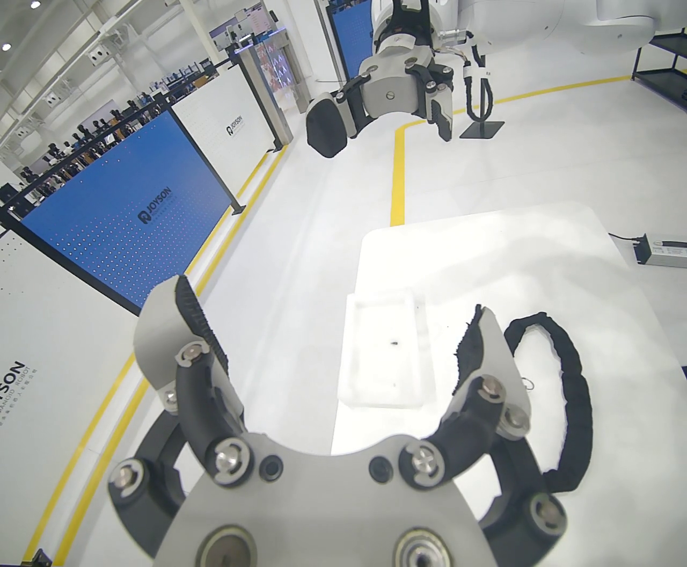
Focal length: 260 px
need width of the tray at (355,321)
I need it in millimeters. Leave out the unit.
186
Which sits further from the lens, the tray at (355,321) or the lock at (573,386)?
tray
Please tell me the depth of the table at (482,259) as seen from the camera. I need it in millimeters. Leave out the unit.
631
